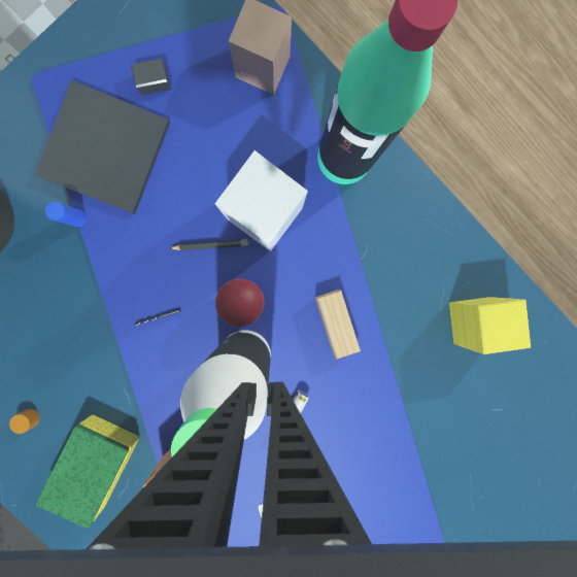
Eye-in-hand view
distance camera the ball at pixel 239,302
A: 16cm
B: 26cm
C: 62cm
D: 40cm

B

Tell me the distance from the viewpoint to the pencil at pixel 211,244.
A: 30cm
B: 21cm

A

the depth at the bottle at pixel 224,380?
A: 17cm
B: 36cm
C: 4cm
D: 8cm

A

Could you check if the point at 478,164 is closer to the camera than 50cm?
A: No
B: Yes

A

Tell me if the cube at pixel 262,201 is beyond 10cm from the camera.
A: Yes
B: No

A

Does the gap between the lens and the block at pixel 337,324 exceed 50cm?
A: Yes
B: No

B

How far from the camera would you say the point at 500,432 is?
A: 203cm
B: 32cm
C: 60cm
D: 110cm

B

